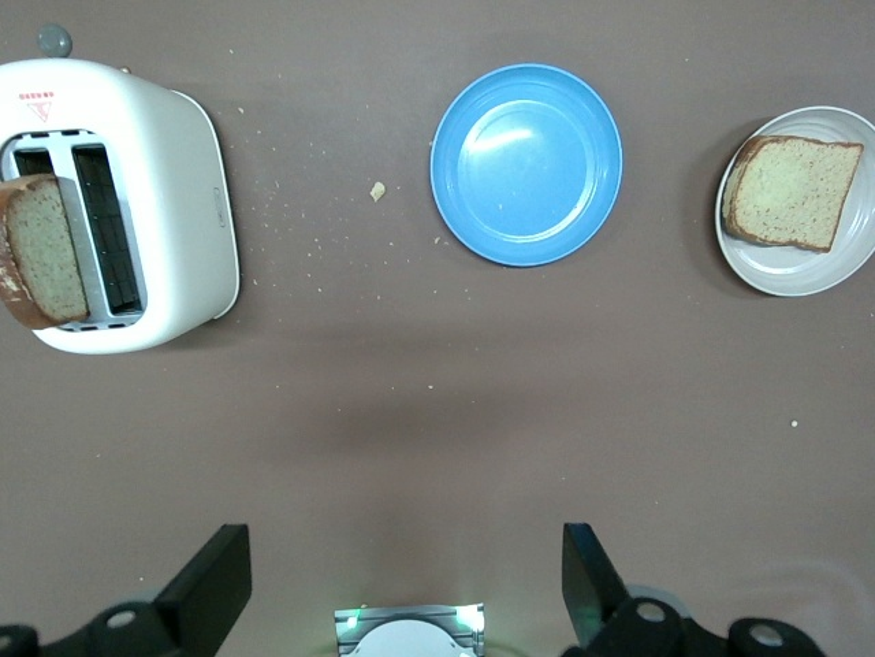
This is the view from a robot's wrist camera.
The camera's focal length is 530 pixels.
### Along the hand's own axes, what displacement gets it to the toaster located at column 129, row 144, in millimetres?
Left: 223 millimetres; up: 183 millimetres; forward: 244 millimetres

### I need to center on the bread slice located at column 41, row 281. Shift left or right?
Left

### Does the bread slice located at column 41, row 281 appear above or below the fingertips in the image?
Above

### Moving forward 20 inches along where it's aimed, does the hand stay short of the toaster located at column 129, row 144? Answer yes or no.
No

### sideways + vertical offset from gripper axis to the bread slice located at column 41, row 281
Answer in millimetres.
Left: 271 millimetres; up: 81 millimetres

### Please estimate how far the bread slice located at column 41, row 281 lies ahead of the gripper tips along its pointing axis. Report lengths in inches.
Around 8.3 inches

